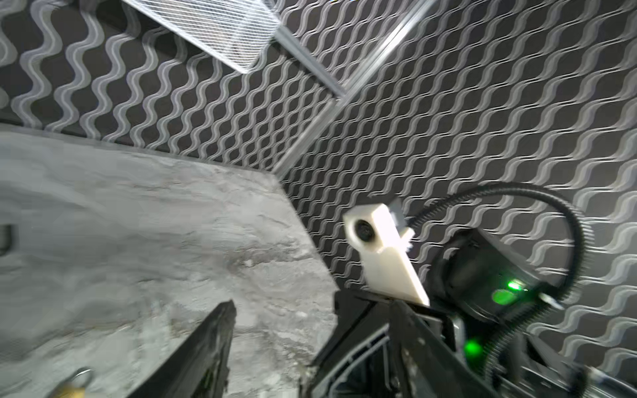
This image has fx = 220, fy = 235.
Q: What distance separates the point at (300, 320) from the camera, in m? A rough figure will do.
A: Close to 0.54 meters.
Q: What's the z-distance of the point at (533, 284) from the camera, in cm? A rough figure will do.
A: Close to 17 centimeters.
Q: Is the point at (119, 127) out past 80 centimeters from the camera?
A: nope
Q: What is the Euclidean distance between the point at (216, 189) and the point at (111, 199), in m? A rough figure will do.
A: Close to 0.24 meters.
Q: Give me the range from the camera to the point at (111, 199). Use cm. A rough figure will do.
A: Somewhere near 41 centimeters.
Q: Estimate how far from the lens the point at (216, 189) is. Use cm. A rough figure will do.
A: 62 centimeters, roughly.
